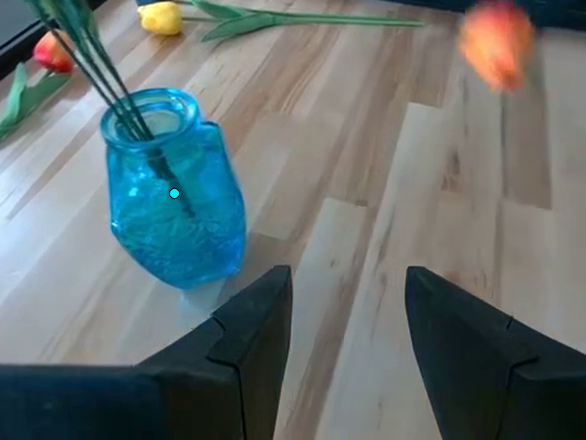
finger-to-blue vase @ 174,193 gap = 13 centimetres
